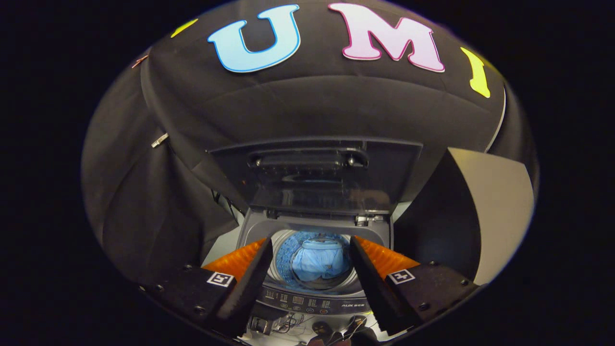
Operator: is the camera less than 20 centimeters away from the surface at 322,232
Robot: no
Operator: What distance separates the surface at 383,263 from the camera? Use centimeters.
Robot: 9.4 centimeters
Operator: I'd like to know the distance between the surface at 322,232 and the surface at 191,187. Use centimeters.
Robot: 91.1 centimeters
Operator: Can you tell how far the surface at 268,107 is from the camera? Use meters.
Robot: 0.490 meters
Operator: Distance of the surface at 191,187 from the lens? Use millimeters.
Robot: 790 millimeters
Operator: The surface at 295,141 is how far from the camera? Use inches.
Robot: 9.1 inches
